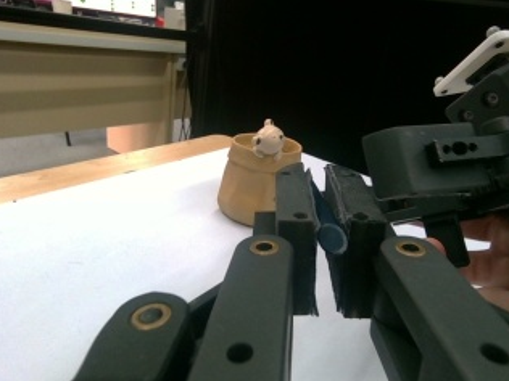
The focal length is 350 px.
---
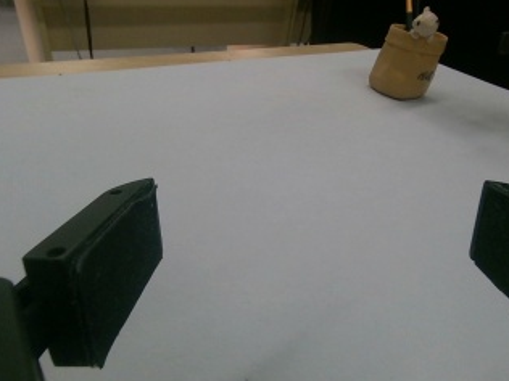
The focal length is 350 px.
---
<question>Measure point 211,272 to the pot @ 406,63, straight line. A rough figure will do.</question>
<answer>About 36 cm.</answer>
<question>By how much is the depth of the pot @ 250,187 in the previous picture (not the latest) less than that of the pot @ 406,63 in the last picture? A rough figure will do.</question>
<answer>7 cm.</answer>
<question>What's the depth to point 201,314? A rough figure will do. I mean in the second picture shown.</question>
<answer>About 17 cm.</answer>
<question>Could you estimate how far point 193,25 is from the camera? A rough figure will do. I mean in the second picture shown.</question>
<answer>About 163 cm.</answer>
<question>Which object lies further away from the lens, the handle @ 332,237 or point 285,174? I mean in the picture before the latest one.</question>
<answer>Point 285,174.</answer>
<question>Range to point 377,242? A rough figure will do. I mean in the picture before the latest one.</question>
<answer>About 8 cm.</answer>
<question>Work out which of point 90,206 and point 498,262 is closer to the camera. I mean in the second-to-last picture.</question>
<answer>Point 498,262.</answer>
